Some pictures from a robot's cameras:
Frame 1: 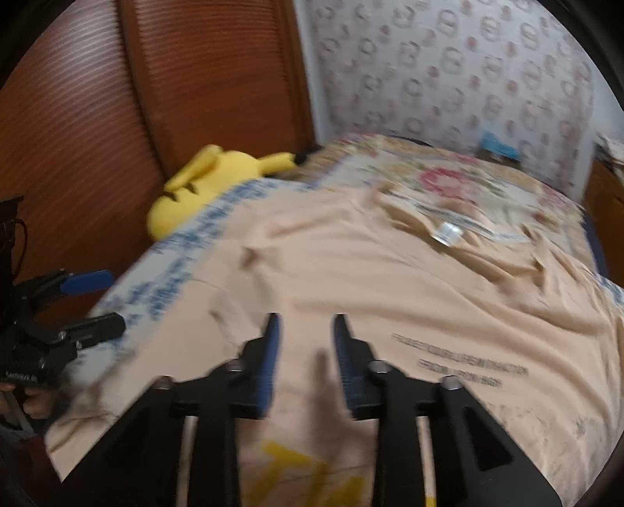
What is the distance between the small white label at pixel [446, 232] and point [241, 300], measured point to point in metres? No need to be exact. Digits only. 0.19
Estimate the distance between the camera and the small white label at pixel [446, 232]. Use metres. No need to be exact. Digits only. 0.20
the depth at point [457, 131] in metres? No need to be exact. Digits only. 1.33
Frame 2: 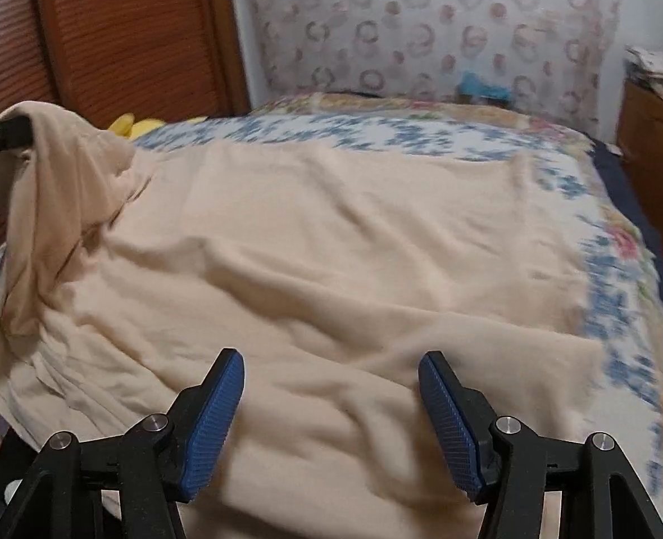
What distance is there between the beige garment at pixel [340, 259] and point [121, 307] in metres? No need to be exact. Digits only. 0.14
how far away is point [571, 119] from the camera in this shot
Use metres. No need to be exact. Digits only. 1.52
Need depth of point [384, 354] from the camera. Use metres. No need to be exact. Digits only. 0.15
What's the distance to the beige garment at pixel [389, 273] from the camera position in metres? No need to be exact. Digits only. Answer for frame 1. 0.19
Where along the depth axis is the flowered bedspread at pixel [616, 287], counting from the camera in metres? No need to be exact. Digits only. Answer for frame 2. 0.17
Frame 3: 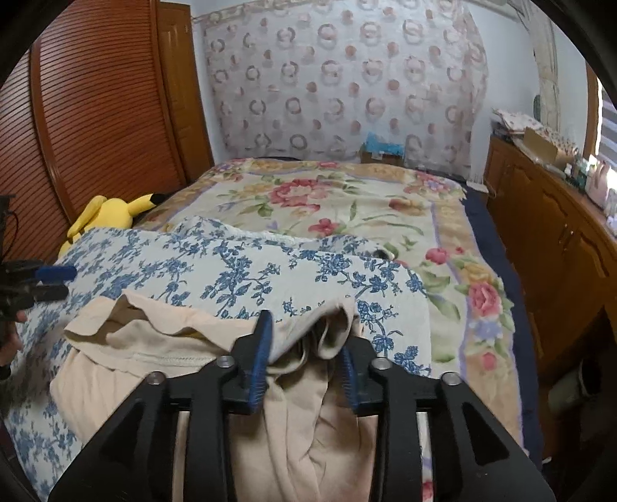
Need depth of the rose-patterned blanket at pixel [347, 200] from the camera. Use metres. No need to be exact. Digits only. 0.91
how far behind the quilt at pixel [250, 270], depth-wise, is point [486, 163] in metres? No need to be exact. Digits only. 1.10
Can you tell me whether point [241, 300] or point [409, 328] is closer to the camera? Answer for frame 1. point [409, 328]
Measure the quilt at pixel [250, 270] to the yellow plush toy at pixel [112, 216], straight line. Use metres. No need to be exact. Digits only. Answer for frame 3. 0.76
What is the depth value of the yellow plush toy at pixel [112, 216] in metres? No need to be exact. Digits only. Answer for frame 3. 0.65
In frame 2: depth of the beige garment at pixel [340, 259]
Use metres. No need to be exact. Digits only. 0.20
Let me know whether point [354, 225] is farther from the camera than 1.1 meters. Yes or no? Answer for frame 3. no
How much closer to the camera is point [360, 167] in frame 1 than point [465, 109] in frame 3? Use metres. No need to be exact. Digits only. 0.25
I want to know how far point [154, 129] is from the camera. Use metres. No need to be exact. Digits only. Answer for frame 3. 0.92
